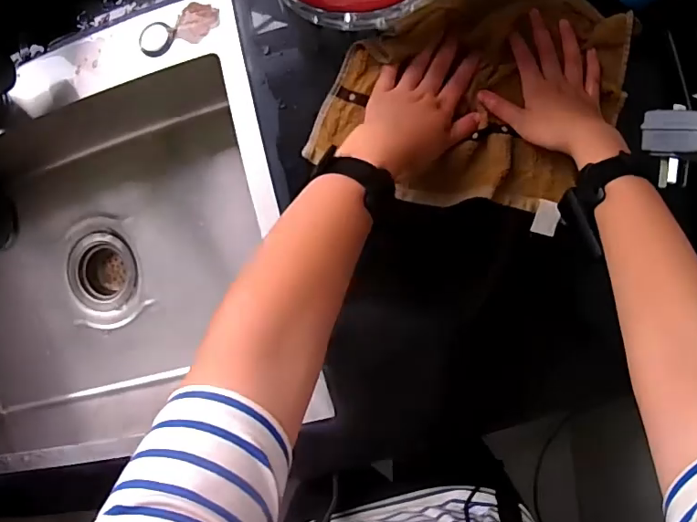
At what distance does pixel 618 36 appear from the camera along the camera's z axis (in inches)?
19.22

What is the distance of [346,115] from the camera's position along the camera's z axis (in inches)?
20.56

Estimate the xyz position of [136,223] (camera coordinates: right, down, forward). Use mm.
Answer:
(-295, -52, 744)

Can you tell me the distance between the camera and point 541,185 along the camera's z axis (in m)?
0.525

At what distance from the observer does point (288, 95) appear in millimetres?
527

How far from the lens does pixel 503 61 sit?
503mm

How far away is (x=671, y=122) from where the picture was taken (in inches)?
12.63

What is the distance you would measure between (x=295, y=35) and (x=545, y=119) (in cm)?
25.3

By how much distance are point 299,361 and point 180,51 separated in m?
0.361

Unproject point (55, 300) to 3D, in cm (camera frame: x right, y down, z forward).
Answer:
(-42.5, 5.5, 73.4)

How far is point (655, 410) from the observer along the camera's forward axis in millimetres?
300

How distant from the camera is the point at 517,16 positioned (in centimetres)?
50.0

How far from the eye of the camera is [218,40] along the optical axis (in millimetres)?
518

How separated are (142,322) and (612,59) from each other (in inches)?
26.42

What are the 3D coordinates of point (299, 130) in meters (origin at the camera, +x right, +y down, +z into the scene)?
(-0.048, -0.125, 0.529)
